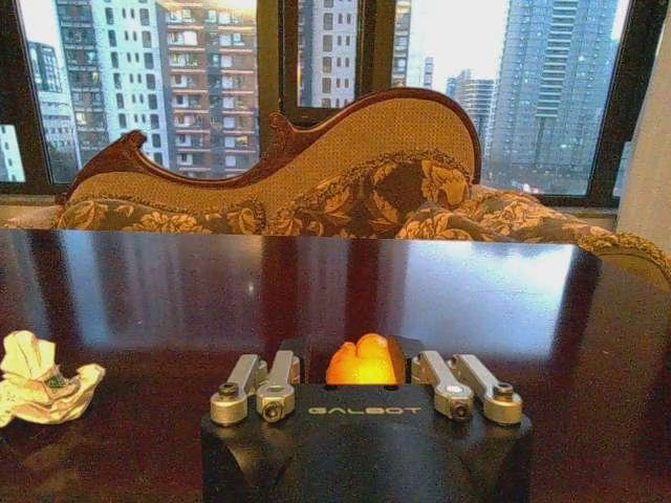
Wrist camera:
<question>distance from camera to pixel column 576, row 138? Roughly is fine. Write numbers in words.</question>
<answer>Six feet</answer>
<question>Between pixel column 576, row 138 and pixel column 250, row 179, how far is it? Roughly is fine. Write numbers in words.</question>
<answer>Five feet</answer>
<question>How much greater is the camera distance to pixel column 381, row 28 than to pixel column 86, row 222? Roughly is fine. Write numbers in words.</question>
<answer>Two feet</answer>
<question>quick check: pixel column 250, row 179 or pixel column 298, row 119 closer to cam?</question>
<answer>Pixel column 250, row 179</answer>
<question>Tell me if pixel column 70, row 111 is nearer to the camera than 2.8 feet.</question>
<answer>No</answer>
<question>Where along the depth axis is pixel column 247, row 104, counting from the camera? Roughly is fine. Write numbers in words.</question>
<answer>Six feet</answer>
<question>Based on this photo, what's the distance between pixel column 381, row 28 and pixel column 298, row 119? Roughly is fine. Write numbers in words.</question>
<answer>Two feet</answer>
